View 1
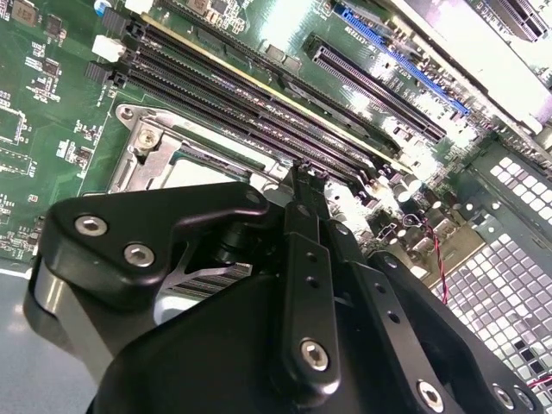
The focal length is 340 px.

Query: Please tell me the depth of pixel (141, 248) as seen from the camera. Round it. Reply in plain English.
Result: Approximately 0.07 meters.
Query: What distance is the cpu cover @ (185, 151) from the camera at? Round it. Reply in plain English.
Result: About 0.17 meters from the camera.
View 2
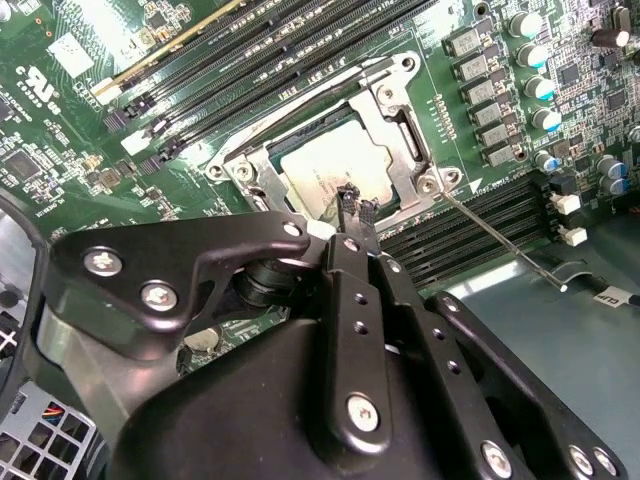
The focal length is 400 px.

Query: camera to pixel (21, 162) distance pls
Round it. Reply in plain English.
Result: It's 0.17 meters away.
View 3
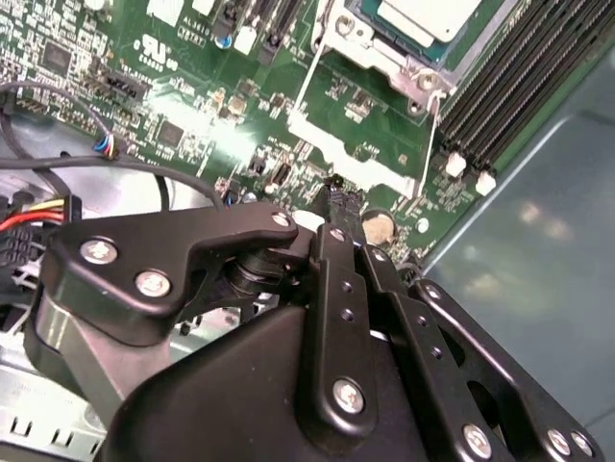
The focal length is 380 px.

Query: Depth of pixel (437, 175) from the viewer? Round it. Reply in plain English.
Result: It's about 0.21 meters away.
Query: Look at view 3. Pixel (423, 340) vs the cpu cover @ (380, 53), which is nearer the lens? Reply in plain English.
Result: Pixel (423, 340) is the nearer one.
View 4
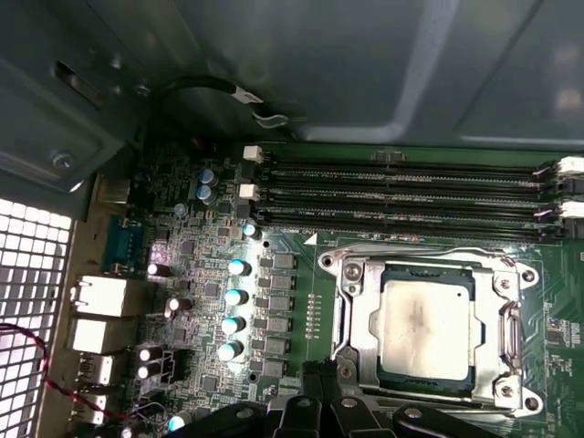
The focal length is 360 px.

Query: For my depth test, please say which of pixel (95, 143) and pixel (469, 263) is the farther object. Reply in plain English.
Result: Pixel (469, 263).
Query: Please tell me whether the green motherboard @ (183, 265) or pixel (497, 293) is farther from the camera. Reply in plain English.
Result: The green motherboard @ (183, 265), it's more distant.
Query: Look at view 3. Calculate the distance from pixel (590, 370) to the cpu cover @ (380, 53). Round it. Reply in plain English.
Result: Close to 0.15 meters.
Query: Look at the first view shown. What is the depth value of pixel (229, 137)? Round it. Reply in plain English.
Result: 0.17 meters.
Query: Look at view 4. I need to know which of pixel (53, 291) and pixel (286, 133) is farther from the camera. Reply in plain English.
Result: That would be pixel (286, 133).
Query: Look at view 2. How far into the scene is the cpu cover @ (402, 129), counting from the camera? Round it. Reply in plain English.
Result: Around 0.17 meters.
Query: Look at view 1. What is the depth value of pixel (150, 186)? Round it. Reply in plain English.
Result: It's 0.18 meters away.
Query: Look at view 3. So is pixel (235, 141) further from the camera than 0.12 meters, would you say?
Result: yes
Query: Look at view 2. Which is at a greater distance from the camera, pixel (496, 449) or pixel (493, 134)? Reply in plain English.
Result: Pixel (493, 134) sits farther back.
